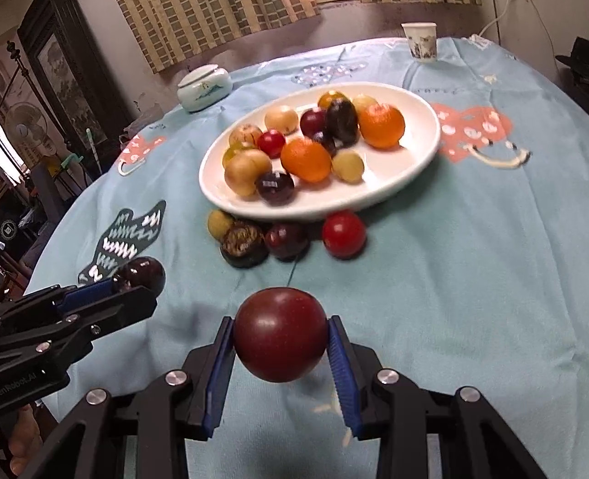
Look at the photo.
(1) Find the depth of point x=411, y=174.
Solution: about 7.5 in
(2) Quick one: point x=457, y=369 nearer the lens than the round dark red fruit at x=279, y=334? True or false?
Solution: false
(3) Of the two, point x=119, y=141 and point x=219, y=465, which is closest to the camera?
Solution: point x=219, y=465
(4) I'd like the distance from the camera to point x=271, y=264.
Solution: about 8.5 in
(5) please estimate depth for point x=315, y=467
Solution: about 4.3 in
